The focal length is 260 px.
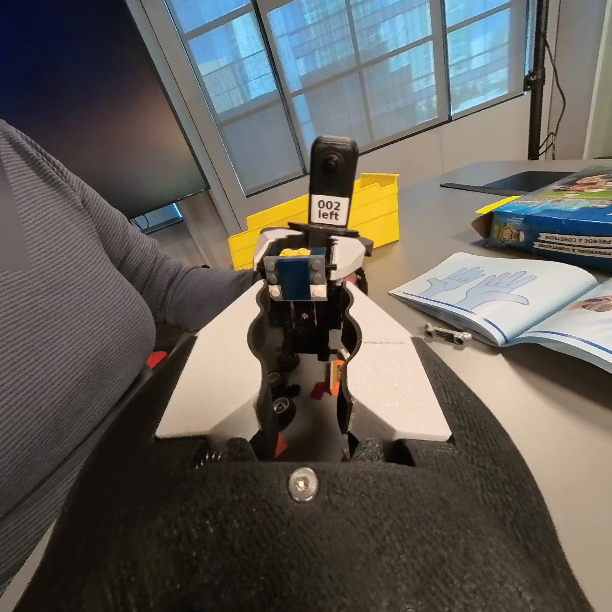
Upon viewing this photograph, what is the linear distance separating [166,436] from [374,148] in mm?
3206

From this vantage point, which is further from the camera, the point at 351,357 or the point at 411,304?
the point at 411,304

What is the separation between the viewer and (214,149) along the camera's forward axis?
2627mm

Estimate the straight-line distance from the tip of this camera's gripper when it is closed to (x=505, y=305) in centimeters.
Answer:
16.6

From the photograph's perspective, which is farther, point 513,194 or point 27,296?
point 513,194

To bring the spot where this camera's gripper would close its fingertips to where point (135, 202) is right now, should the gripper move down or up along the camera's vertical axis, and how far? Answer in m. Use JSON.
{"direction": "up", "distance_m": 0.571}

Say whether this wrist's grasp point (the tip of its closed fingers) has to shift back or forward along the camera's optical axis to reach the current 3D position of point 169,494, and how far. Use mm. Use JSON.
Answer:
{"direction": "back", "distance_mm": 105}

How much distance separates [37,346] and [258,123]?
3.05 metres

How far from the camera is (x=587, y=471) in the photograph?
0.12 metres

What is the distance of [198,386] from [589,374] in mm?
218

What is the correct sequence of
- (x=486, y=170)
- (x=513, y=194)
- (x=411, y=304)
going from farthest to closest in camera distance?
1. (x=486, y=170)
2. (x=513, y=194)
3. (x=411, y=304)

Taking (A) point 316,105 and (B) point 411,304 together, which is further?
(A) point 316,105

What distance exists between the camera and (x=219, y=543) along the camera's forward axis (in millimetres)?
43

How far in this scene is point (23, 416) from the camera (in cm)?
18.0

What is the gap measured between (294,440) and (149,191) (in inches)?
66.24

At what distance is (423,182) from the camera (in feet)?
2.54

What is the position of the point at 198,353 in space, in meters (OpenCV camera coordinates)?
(-0.036, 0.016, 0.087)

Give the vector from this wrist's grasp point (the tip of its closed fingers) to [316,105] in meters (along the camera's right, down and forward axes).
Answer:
(0.109, -1.974, 2.395)

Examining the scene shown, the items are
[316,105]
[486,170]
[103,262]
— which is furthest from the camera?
[316,105]

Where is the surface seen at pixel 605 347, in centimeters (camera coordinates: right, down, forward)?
(15.7, 2.2, 13.5)

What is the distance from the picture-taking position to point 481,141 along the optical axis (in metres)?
2.66

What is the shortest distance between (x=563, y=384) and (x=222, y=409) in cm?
19.8

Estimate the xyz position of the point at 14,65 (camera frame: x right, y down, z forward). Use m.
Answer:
(-1.320, -1.087, 1.163)

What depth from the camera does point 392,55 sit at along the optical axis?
2.40m

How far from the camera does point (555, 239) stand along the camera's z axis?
24.3cm

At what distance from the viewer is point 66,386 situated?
210 millimetres

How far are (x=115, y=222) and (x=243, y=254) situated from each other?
174 millimetres
